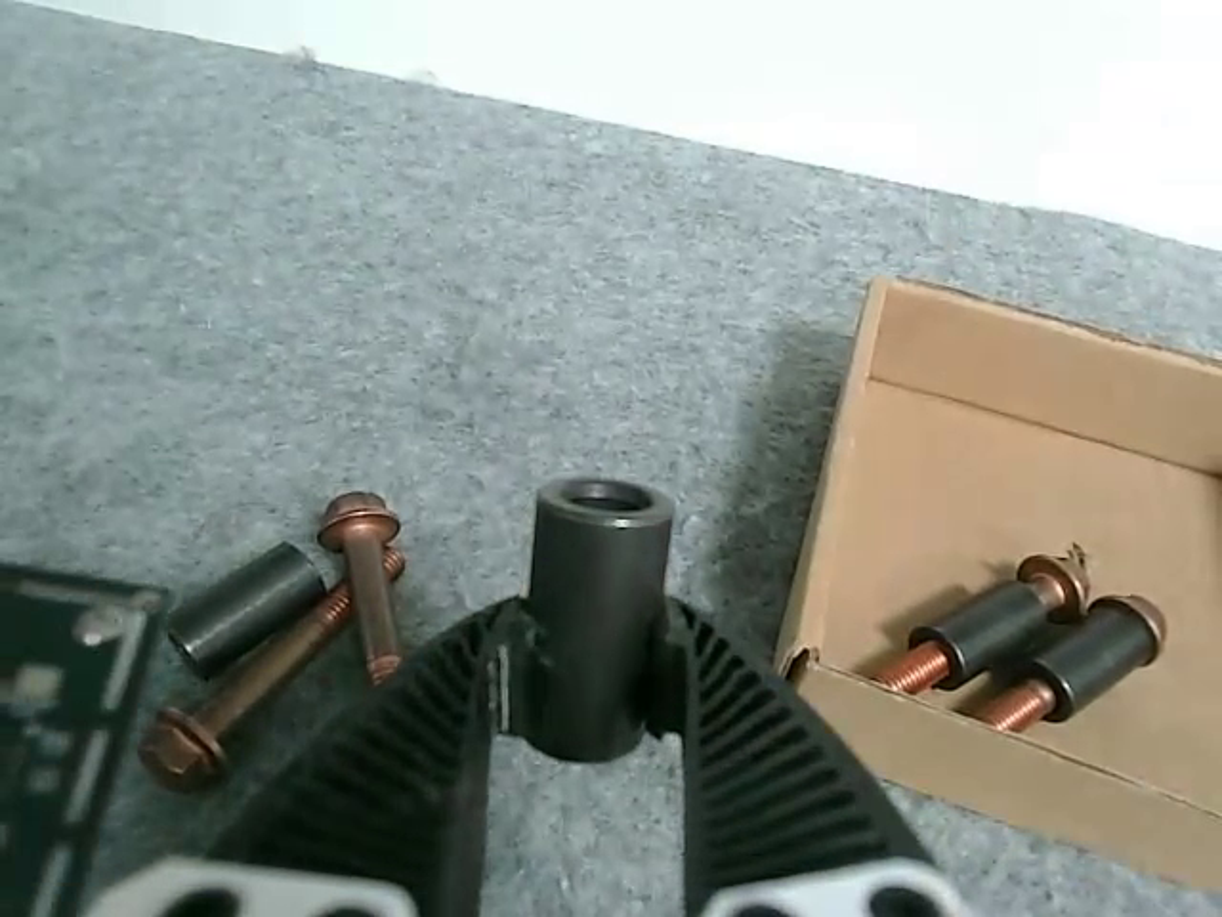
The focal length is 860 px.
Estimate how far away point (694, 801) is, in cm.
8.9
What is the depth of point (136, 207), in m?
0.33
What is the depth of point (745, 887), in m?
0.07
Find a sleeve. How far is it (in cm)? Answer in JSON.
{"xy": [596, 612], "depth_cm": 12.2}
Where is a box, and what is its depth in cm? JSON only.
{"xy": [1032, 365], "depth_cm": 28.7}
